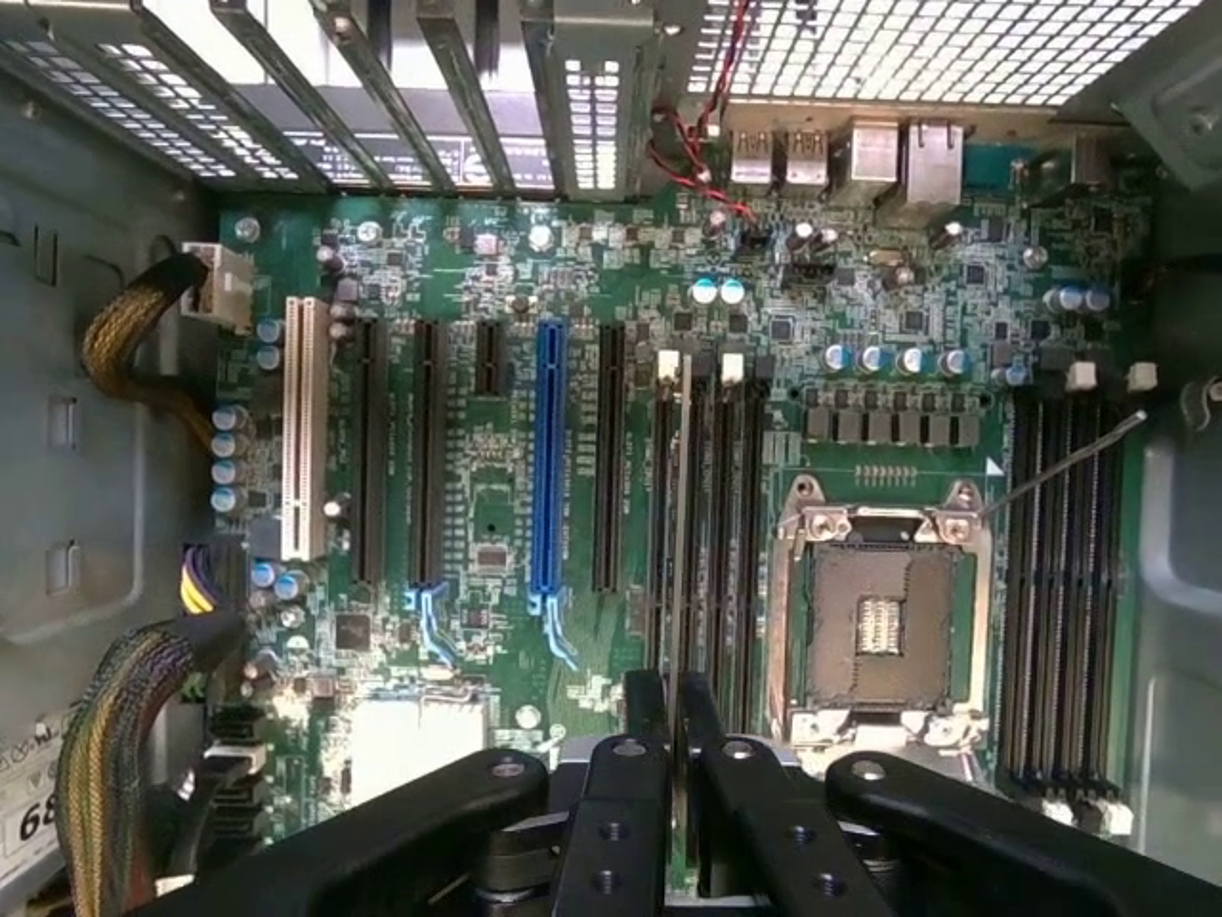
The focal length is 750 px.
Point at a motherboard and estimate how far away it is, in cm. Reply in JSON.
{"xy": [541, 449], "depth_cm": 25.0}
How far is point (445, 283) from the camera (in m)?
0.26
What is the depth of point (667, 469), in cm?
25.8
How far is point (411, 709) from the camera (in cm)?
25.5
